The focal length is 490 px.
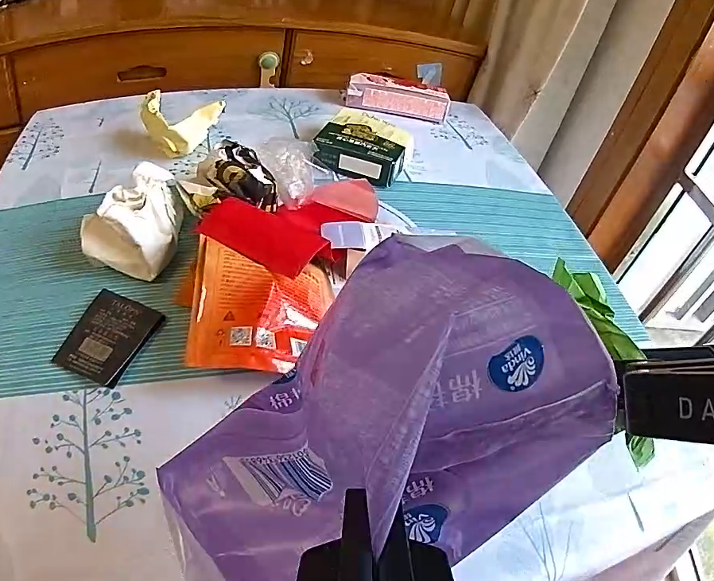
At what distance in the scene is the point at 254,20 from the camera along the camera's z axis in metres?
0.711

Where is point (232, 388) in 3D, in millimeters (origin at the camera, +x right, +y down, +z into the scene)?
(-84, 64, 319)

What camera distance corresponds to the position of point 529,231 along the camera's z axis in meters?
0.515

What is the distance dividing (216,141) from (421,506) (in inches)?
19.80

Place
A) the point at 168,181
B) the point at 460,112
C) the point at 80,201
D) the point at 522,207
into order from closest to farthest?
1. the point at 168,181
2. the point at 80,201
3. the point at 522,207
4. the point at 460,112

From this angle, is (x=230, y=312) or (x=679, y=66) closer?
(x=230, y=312)

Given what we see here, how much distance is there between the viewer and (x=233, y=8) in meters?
0.747

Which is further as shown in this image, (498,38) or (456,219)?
(498,38)

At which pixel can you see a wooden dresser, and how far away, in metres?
(156, 64), 0.732 metres

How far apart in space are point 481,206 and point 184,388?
1.206ft

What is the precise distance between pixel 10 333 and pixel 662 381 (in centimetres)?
41.2

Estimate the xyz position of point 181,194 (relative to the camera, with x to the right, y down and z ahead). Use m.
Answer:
(-0.149, -0.087, 0.400)

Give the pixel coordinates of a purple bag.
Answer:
[424,382]

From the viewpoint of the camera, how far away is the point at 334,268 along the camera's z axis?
15.38 inches

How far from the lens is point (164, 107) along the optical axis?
585 mm

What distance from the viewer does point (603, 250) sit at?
827 mm

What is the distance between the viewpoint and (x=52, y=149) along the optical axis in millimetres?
495

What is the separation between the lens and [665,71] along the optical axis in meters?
0.581

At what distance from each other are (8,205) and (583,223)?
85.2 cm
